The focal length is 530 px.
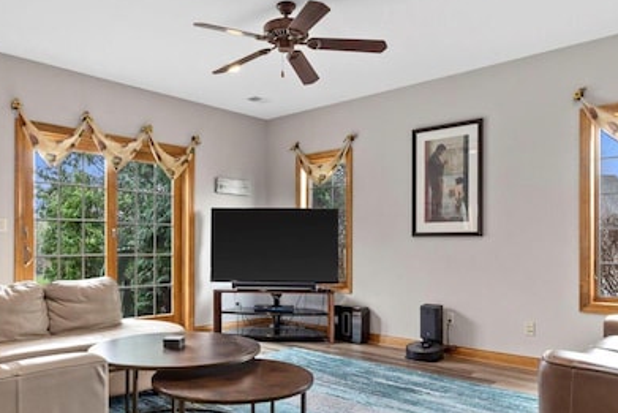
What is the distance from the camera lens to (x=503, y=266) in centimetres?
482

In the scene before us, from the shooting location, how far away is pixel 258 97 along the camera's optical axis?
19.1 feet

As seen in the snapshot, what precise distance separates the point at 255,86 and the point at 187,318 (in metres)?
2.65

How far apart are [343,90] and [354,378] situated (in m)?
3.00

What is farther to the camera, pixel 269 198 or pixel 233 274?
pixel 269 198

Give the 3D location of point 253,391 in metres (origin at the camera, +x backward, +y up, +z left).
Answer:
(-2.29, -0.82, 0.25)

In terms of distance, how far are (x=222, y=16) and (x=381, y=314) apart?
136 inches

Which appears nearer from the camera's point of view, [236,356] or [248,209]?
[236,356]

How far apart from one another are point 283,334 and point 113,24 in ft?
11.8

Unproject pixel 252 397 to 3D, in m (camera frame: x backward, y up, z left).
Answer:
(-2.21, -0.81, 0.24)

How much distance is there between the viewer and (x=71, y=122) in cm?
484

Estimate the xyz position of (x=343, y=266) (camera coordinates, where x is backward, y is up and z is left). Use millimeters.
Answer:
(-6044, -691, -388)

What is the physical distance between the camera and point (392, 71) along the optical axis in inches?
200

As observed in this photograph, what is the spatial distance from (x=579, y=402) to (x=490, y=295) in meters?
2.60

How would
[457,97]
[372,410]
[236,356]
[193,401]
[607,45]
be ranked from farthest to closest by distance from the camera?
[457,97]
[607,45]
[372,410]
[236,356]
[193,401]

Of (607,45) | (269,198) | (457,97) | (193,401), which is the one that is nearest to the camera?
(193,401)

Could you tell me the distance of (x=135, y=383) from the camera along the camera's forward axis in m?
2.58

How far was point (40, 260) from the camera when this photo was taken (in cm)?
462

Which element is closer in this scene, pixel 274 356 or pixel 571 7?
pixel 571 7

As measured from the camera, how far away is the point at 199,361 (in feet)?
8.47

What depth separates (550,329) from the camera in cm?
451

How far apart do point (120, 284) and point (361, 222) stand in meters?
2.66

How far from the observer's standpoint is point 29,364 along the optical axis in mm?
1682
